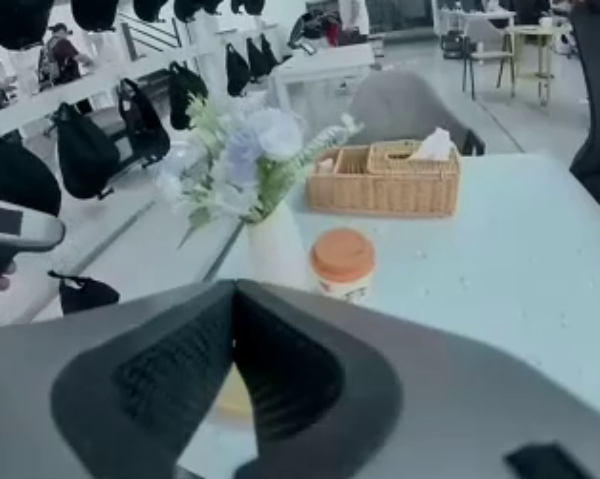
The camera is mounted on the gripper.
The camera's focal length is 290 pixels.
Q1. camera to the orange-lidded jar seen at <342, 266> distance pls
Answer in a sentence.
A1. The orange-lidded jar seen at <342, 266> has a depth from the camera of 0.375 metres.

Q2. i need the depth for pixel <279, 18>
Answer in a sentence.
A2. The estimated depth of pixel <279, 18> from the camera is 3.981 metres.

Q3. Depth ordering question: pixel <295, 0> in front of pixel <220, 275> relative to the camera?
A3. no

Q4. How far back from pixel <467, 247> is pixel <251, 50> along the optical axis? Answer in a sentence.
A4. Behind pixel <467, 247>, at a greater camera distance, sits pixel <251, 50>, by 0.825 metres.

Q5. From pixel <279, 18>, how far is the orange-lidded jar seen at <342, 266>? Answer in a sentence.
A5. The distance from pixel <279, 18> to the orange-lidded jar seen at <342, 266> is 5.223 metres.

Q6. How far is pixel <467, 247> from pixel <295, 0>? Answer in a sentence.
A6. Going straight from pixel <467, 247> to pixel <295, 0> covers 5.227 metres.

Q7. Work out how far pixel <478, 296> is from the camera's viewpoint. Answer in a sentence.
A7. The z-distance from the camera to pixel <478, 296> is 0.446 metres.

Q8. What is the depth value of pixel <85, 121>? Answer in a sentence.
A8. In this image, the depth of pixel <85, 121> is roughly 0.510 metres.

